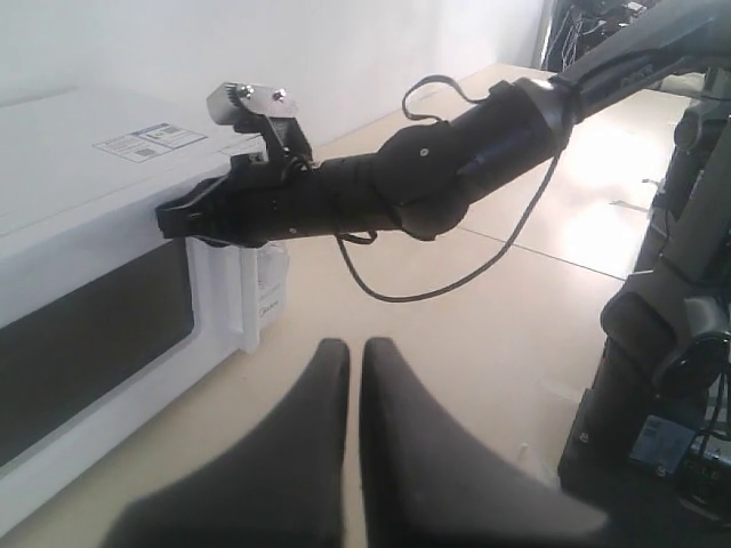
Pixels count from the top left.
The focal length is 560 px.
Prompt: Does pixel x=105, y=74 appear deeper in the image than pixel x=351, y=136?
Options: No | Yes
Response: No

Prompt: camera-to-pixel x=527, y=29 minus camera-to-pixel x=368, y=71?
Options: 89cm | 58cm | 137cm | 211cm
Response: 89cm

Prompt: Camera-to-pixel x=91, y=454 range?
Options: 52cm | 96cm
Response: 52cm

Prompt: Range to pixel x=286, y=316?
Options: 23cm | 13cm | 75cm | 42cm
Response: 75cm

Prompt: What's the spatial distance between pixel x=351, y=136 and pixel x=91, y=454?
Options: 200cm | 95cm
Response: 95cm

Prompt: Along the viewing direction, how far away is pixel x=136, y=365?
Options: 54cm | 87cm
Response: 54cm

